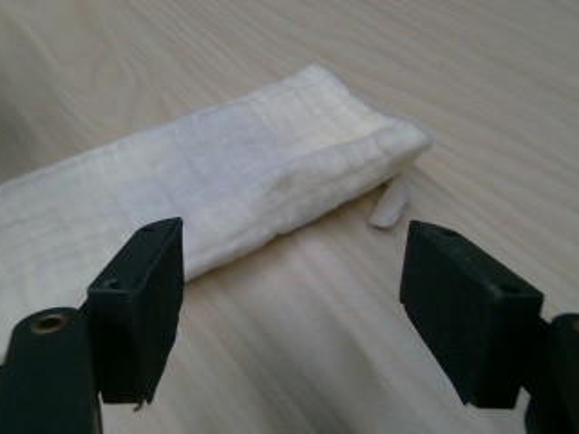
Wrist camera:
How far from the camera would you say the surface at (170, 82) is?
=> 199 mm.
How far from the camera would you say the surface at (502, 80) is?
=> 205 mm.
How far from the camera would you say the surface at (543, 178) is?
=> 172 mm.
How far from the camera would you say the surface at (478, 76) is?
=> 206 mm.
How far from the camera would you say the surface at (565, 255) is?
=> 153 mm.
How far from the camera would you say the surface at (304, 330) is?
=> 134 mm.
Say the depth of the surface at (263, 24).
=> 228 mm.
